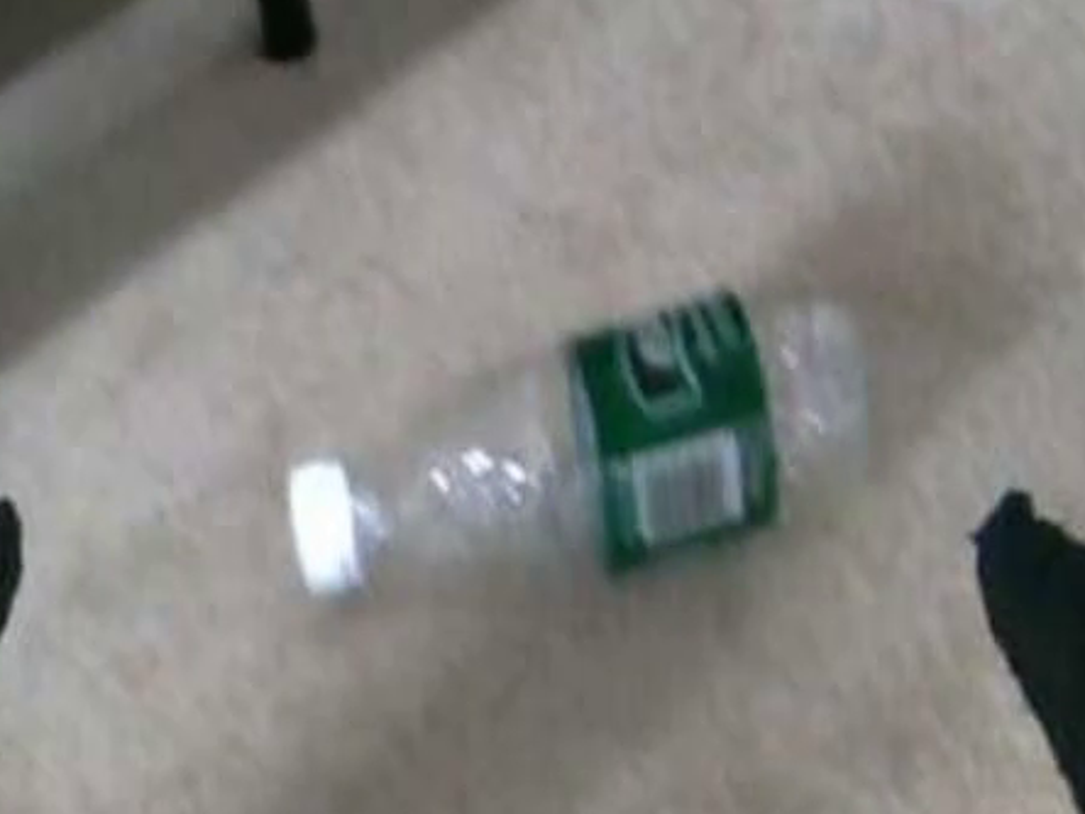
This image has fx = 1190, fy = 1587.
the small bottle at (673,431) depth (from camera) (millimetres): 357
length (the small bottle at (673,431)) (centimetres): 18.1
